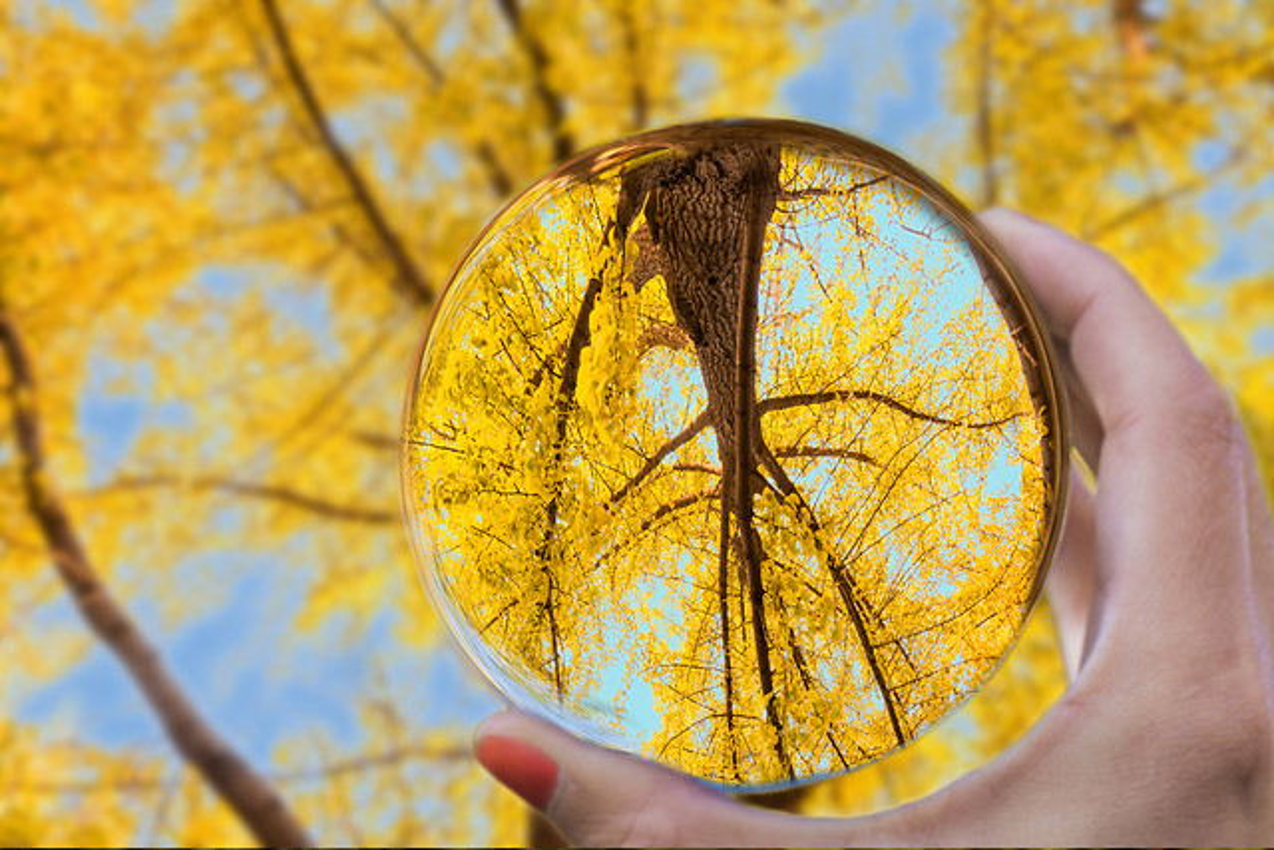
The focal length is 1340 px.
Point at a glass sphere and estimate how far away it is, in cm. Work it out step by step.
Location: (737, 450)
Edge pixels: (474, 247), (1000, 659)
Size in pixels = sqrt((1000 - 474)**2 + (659 - 247)**2) = 668 px
True size ~ 8.0 cm
Distance from the camera = focal length * true size / size in pixels = 1340 * 8.0 / 668 = 16.0 cm
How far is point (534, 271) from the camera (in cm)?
16.4
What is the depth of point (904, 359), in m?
0.16
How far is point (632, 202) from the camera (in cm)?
16.1
